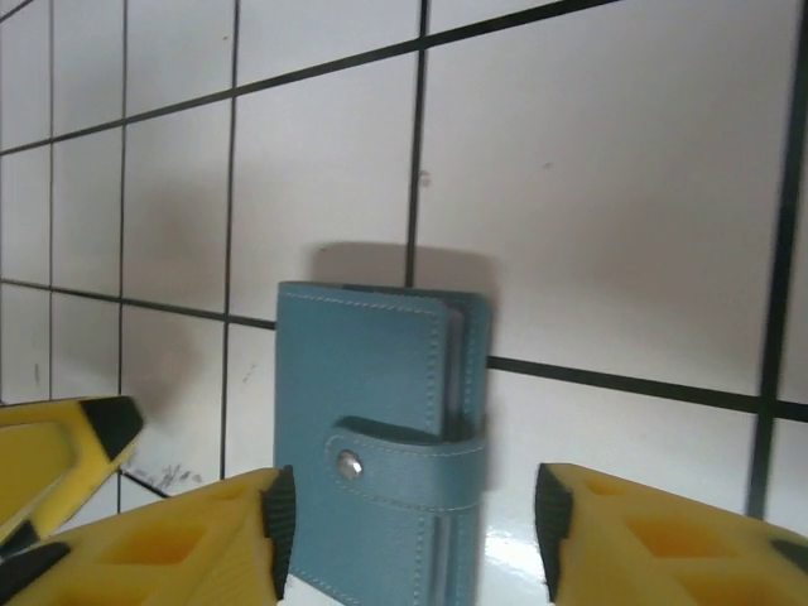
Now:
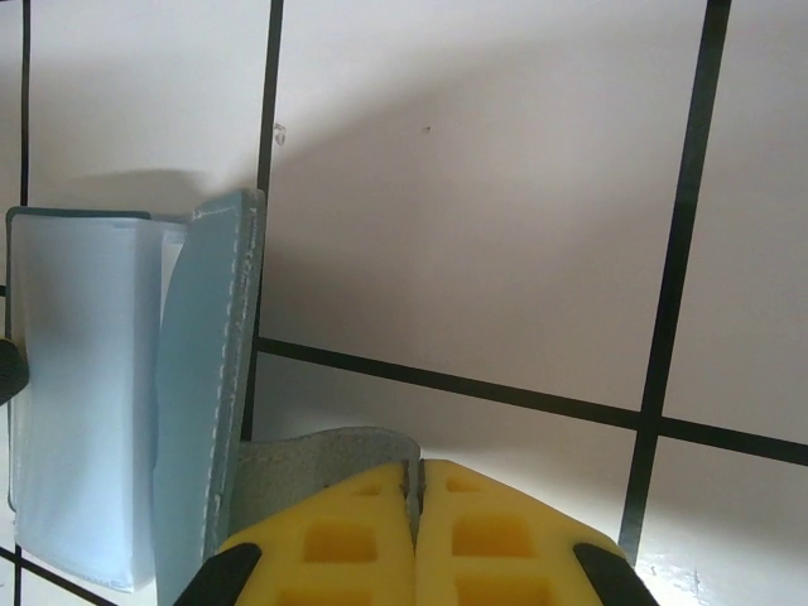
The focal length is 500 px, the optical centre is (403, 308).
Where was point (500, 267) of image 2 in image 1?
[617, 274]
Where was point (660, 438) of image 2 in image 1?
[777, 420]
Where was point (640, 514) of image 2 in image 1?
[764, 491]
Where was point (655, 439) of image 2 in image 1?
[773, 421]
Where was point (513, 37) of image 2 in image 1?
[618, 84]
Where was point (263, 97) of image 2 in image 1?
[411, 152]
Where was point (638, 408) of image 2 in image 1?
[756, 393]
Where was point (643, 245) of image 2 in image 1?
[748, 248]
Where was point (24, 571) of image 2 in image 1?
hidden
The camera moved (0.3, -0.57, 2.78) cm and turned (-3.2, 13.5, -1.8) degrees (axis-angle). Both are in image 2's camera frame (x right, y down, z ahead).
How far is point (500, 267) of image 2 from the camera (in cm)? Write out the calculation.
Match in image 1: (617, 274)
Lens distortion: small
Without the rotation = (617, 274) rotated by (3.2, -13.5, 1.8) degrees = (490, 254)
Parallax in y = 254 - 267 = -13 px
Pixels from centre = 254 - 308 = -54 px
Depth = (focal length × move down - pixels from centre × move ahead) / parallax = (500 × (-0.57) - (-54) × 2.78) / (-13) = (-285 - (-150.12)) / (-13) = -134.88 / (-13) = 10.4 cm
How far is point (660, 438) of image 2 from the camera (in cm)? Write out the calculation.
Match in image 1: (777, 420)
Lens distortion: small
Without the rotation = (777, 420) rotated by (3.2, -13.5, 1.8) degrees = (613, 387)
Parallax in y = 387 - 438 = -51 px
Pixels from centre = 387 - 308 = 79 px
Depth = (focal length × move down - pixels from centre × move ahead) / parallax = (500 × (-0.57) - 79 × 2.78) / (-51) = (-285 - 219.62) / (-51) = -504.62 / (-51) = 9.9 cm
